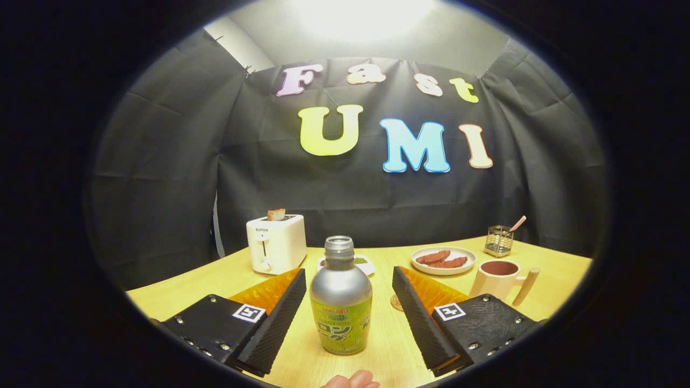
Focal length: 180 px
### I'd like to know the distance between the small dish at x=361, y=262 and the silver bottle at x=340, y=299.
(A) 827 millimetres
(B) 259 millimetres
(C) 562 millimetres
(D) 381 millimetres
D

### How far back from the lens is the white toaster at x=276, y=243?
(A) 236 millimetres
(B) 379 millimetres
B

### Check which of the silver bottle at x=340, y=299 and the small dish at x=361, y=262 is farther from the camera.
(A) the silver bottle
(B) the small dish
B

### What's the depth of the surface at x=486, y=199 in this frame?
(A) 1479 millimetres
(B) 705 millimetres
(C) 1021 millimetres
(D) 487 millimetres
B

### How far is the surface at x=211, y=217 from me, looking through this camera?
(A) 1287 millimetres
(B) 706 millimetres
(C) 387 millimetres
B

